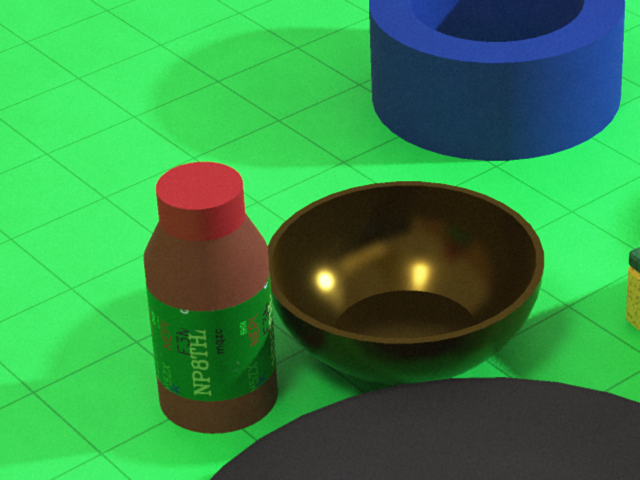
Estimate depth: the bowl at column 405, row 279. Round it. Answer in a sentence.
The bowl at column 405, row 279 lies at roughly 80 centimeters from the camera.
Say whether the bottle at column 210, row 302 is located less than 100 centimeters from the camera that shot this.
yes
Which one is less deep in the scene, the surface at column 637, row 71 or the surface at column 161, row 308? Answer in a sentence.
Measured from the camera, the closer of the surface at column 637, row 71 and the surface at column 161, row 308 is the surface at column 161, row 308.
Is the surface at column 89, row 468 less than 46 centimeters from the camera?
no
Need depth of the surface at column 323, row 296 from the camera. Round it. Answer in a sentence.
From where the picture was taken, the surface at column 323, row 296 is about 79 centimeters away.
